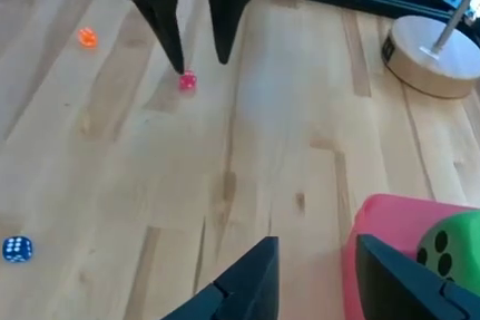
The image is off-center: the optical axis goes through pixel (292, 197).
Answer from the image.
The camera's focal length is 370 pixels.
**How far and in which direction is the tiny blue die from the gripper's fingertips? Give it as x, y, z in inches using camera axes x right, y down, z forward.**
[-7.8, 0.8, 5.5]

